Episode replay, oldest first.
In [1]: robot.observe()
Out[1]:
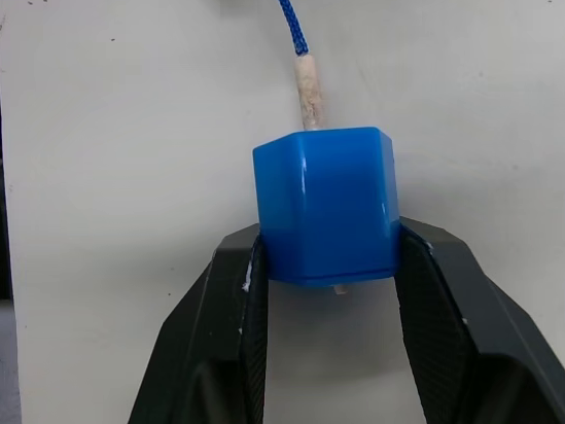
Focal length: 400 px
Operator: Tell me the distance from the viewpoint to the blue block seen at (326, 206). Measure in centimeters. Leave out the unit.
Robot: 8.0
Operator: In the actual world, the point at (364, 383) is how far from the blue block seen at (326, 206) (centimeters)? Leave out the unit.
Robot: 4.2
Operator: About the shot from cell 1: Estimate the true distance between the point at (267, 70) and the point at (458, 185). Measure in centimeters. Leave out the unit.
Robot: 5.9
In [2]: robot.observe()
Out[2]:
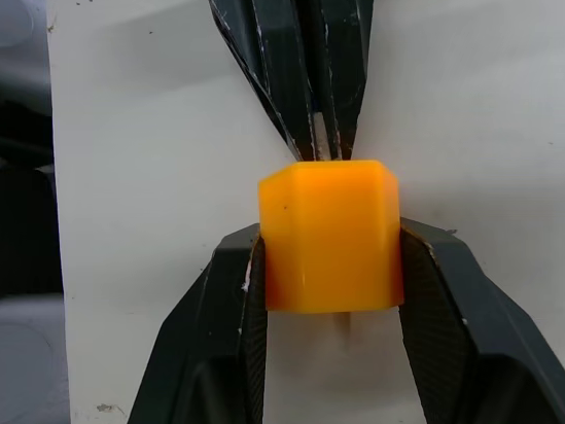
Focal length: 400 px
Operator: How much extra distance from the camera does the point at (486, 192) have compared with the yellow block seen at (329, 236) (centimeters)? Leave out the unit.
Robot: 2.2
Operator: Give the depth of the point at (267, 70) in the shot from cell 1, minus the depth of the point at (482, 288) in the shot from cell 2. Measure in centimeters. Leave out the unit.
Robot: 4.4
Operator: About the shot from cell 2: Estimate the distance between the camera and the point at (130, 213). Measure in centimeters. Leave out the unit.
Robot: 11.0
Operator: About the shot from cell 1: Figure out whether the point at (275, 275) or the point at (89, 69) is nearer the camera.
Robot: point at (275, 275)
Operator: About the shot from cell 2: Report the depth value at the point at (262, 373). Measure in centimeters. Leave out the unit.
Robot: 7.9
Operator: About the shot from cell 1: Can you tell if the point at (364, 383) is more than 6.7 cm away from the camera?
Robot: yes
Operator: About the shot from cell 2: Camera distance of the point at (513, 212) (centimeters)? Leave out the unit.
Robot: 9.8
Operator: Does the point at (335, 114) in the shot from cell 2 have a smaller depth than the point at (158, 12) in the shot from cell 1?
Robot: yes
